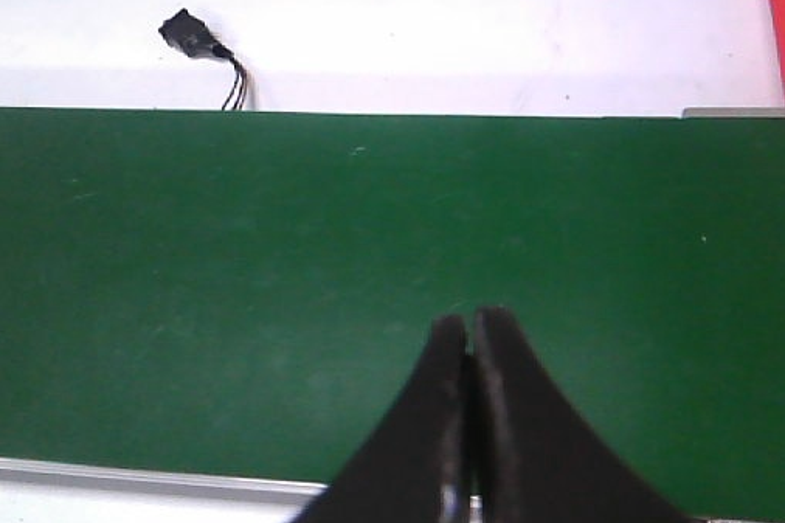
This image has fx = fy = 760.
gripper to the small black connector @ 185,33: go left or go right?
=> left
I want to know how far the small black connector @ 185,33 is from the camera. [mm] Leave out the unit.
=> 427
